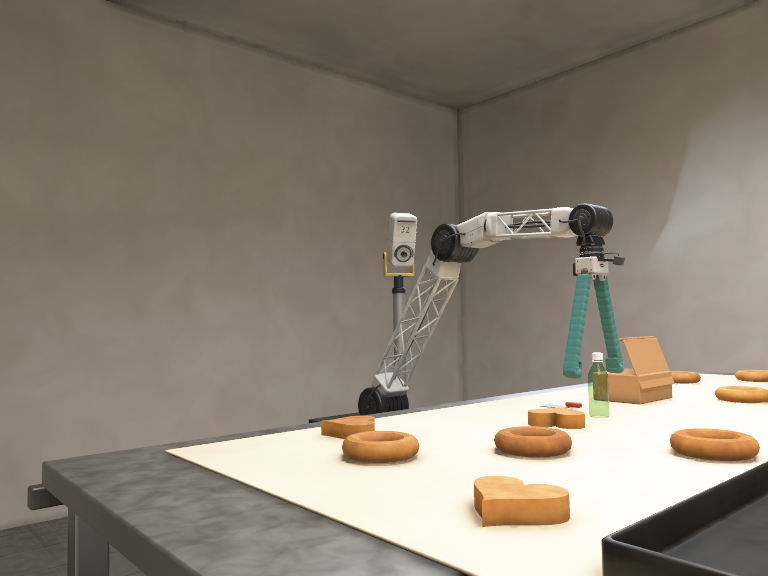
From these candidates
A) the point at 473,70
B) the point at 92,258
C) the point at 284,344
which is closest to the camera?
the point at 92,258

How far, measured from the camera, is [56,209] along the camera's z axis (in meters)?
3.64

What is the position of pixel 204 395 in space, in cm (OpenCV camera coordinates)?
(-123.4, 73.9, 418.6)

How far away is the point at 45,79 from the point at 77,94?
0.603 ft

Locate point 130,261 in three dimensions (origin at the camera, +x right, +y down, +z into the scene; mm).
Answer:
(-1628, -170, 3910)

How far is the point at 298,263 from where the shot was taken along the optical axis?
4.74 metres

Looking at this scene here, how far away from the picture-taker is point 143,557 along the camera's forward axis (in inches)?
31.14

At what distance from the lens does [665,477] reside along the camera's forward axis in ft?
3.32

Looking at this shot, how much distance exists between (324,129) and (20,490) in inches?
129.04

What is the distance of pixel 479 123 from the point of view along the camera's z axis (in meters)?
5.81

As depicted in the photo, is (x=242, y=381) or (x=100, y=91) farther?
(x=242, y=381)

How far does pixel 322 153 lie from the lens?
194.58 inches

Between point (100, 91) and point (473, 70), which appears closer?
point (100, 91)

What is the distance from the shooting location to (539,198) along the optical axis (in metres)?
5.27

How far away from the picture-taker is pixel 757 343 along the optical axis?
396.6 cm

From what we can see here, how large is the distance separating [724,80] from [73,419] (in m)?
4.76

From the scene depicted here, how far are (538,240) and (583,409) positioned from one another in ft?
11.99

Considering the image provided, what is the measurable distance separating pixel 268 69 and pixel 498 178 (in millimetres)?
2266

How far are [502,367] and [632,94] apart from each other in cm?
251.0

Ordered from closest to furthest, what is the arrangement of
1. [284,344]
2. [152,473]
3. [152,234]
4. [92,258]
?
[152,473], [92,258], [152,234], [284,344]

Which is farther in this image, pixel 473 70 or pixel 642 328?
pixel 473 70

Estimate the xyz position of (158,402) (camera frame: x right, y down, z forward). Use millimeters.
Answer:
(-1474, 749, 3980)

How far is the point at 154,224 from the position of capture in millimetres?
4022
